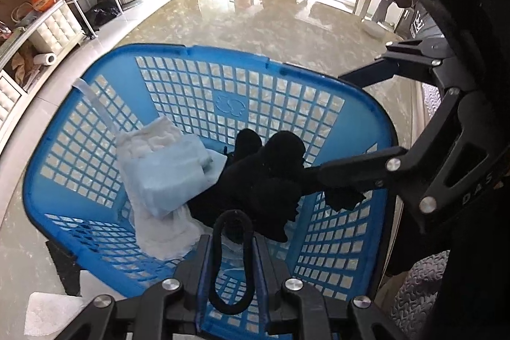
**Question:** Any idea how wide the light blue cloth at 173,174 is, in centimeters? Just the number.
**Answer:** 7.3

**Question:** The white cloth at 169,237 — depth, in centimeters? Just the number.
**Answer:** 17.9

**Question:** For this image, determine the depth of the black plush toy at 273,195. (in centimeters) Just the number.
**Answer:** 14.4

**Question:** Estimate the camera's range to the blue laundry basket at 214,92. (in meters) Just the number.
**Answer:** 0.191

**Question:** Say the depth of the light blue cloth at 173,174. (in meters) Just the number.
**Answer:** 0.180

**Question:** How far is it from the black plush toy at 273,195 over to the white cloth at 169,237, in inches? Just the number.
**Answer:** 3.7

